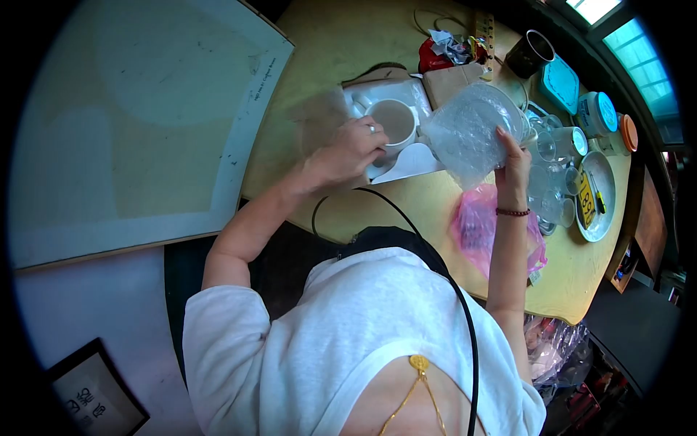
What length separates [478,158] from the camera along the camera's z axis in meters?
0.294

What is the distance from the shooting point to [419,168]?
0.337 meters

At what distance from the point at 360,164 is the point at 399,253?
158 millimetres

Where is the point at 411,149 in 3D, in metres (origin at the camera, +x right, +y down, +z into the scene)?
(0.094, -0.102, 0.323)

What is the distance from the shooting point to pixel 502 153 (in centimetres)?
27.5

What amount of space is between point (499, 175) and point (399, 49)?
454 millimetres

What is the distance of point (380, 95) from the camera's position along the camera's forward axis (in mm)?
348

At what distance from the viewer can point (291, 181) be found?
285 mm

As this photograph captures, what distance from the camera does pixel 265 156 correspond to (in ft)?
1.919

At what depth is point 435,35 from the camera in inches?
11.24

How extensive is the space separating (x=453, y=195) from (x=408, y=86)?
0.978 feet

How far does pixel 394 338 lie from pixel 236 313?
0.161 metres

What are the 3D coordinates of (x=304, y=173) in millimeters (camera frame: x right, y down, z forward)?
(-59, -55, 285)

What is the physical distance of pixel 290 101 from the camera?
0.544 meters

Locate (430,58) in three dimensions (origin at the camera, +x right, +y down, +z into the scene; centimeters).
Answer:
(15.3, -30.1, 33.0)

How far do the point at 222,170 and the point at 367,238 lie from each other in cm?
40.6

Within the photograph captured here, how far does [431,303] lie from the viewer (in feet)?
0.761

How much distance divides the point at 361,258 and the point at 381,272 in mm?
130
